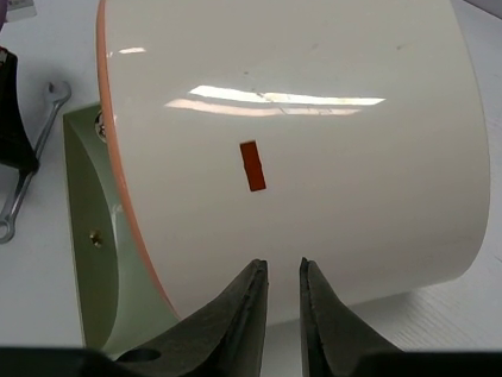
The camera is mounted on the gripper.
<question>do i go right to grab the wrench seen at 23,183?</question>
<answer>No</answer>
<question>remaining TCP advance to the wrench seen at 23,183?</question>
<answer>Approximately 25.4 cm</answer>
